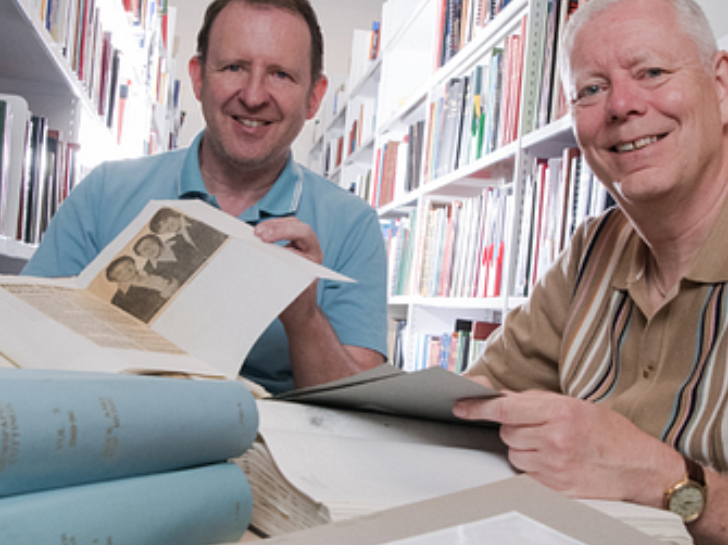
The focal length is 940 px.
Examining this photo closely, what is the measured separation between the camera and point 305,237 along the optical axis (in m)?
1.19

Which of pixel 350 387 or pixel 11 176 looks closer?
pixel 350 387

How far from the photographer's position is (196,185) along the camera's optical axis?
5.31 feet

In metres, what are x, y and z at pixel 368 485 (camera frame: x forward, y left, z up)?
(0.62, 0.00, -0.14)

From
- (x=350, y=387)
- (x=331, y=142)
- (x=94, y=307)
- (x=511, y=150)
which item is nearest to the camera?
(x=350, y=387)

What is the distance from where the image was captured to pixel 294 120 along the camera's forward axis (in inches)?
65.5

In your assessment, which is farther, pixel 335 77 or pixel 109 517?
pixel 335 77

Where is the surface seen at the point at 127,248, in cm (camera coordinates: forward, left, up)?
(107, 26, 3)

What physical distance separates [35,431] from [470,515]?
0.87 ft

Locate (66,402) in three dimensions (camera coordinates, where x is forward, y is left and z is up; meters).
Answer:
(0.46, 0.14, -0.06)

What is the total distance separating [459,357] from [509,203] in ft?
1.99

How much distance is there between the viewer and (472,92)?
3.11 metres

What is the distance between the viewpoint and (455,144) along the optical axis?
330 cm

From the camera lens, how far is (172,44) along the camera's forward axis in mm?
7752

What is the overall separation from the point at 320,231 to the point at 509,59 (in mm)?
1235

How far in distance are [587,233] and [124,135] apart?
3478 millimetres

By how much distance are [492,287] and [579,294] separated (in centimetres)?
143

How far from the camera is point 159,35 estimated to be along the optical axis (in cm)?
582

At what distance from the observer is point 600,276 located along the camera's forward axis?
1.28 m

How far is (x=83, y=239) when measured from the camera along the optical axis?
159cm

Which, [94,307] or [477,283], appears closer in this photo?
[94,307]

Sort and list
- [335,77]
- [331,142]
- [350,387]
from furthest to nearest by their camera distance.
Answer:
1. [335,77]
2. [331,142]
3. [350,387]

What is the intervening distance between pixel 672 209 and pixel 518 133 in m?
1.37
